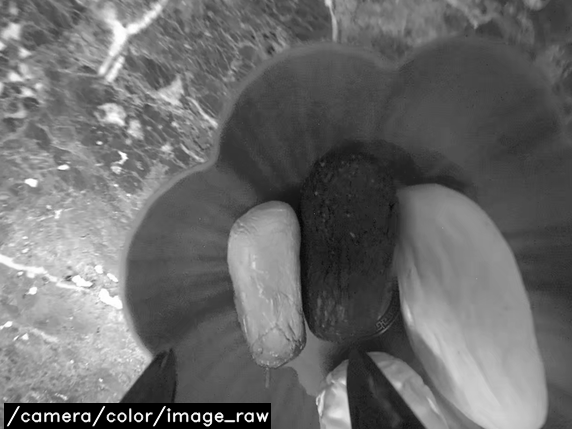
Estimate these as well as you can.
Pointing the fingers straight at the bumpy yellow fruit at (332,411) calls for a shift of 37 mm to the right and 66 mm down.
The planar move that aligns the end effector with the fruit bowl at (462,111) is 102 mm to the right and 53 mm up.
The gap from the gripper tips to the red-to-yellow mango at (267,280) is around 52 mm.
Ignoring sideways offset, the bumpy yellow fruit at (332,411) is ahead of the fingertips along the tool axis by 24 mm.
